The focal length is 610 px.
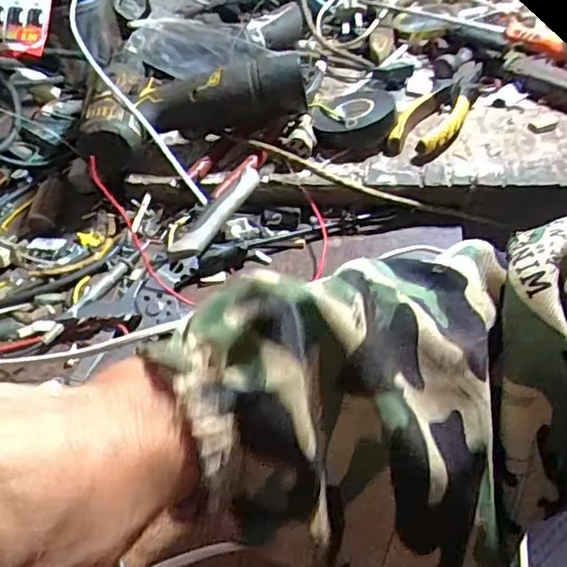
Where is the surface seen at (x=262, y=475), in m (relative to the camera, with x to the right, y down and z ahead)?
(-0.007, 0.067, 0.211)

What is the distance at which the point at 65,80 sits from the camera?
73.0 cm

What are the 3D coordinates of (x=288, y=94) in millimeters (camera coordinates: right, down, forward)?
(5, -163, 522)

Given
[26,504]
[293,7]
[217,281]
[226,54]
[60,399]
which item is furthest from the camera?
[293,7]

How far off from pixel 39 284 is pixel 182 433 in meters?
0.318

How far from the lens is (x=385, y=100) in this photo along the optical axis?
0.557 metres

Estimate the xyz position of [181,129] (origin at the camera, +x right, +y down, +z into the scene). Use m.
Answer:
(-0.092, -0.139, 0.550)

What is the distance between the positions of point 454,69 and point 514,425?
0.418 metres

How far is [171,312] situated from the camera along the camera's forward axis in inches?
16.81

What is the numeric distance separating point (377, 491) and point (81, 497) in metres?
0.127

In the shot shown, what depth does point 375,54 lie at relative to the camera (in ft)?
2.157

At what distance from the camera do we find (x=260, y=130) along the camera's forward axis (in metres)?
0.549

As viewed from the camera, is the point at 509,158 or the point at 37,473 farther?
the point at 509,158

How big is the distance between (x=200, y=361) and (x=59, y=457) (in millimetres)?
60

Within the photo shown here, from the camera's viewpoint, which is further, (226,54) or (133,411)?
(226,54)

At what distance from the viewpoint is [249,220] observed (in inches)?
20.47

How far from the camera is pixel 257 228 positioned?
0.512m

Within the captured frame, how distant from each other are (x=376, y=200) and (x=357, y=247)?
4.3cm

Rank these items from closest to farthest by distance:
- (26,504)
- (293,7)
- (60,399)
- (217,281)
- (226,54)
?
1. (26,504)
2. (60,399)
3. (217,281)
4. (226,54)
5. (293,7)

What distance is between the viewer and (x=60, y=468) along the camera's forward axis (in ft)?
0.561

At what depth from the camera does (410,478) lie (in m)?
0.253

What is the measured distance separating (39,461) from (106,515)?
26mm

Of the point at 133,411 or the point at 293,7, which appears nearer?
the point at 133,411
